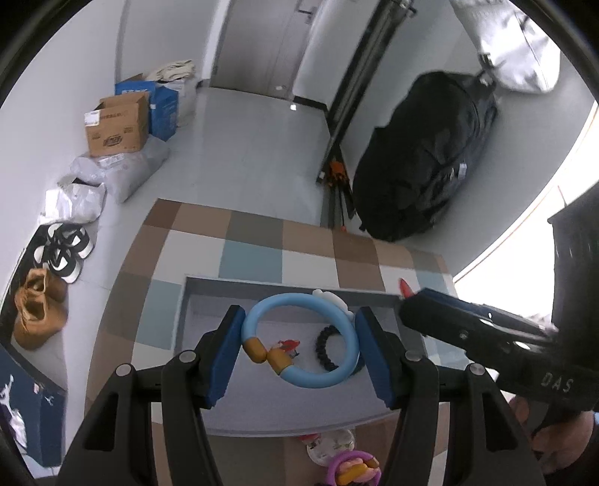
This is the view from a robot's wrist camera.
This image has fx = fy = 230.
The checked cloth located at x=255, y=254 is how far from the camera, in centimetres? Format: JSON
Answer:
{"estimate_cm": 24}
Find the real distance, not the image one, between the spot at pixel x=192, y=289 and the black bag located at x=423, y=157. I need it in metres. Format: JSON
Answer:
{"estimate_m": 0.43}
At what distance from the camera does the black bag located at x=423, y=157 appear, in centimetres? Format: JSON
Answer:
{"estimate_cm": 36}
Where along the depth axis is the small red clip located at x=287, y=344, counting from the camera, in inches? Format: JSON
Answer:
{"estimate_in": 7}
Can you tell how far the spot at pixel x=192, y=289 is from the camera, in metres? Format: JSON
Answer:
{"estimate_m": 0.15}
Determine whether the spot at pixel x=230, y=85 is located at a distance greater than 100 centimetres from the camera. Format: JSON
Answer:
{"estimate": true}
